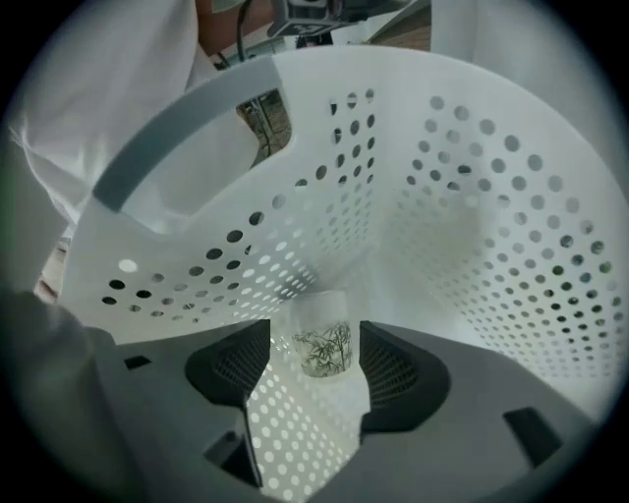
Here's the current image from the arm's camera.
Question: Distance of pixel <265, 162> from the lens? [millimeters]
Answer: about 79 millimeters

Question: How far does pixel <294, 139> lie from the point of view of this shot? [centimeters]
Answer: about 7.7 centimeters

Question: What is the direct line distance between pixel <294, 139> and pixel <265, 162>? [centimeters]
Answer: about 2.2 centimeters

